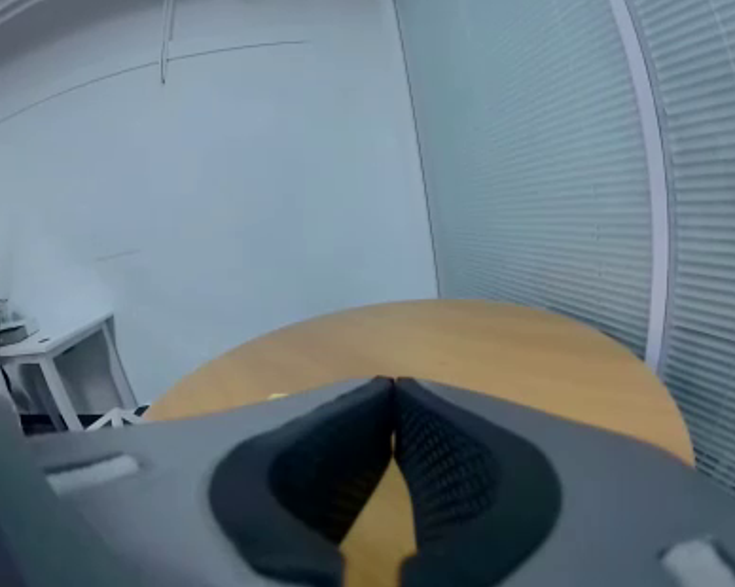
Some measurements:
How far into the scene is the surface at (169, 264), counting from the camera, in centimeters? Approximately 149.8cm.
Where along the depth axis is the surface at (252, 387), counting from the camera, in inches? Roughly 24.0in.
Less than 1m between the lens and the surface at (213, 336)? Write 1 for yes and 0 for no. 0
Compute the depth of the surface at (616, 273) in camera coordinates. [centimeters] About 51.8cm from the camera.
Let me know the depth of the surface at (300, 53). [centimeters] I'd say 135.7cm.
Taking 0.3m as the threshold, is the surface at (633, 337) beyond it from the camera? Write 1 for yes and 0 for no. 1
